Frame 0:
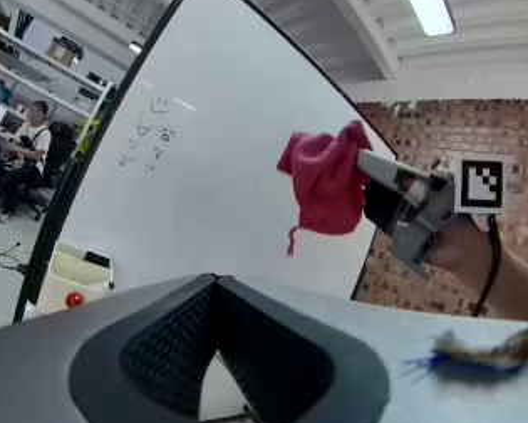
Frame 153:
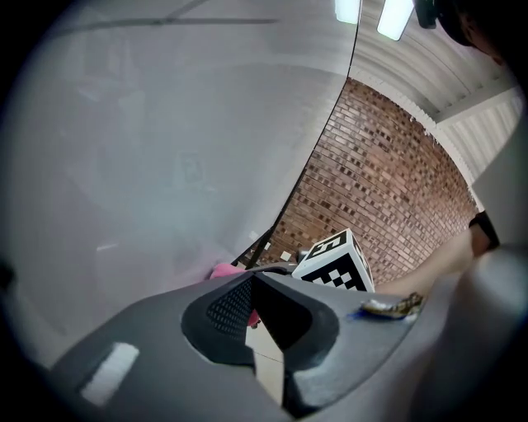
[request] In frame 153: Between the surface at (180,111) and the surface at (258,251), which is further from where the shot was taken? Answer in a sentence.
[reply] Checking the surface at (258,251) against the surface at (180,111), the farther from the camera turns out to be the surface at (258,251).
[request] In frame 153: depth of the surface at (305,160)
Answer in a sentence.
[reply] From where the picture was taken, the surface at (305,160) is about 532 mm away.
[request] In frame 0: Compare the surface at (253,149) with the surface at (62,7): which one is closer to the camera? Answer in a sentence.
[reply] Of the surface at (253,149) and the surface at (62,7), the lower depth value goes to the surface at (253,149).
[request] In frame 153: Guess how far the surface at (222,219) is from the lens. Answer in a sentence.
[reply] The surface at (222,219) sits 211 mm from the camera.
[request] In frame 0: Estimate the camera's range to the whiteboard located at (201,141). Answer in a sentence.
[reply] As far as I can tell, the whiteboard located at (201,141) is 568 mm from the camera.
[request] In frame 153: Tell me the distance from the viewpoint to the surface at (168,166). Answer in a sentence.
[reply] The surface at (168,166) lies at roughly 90 mm from the camera.
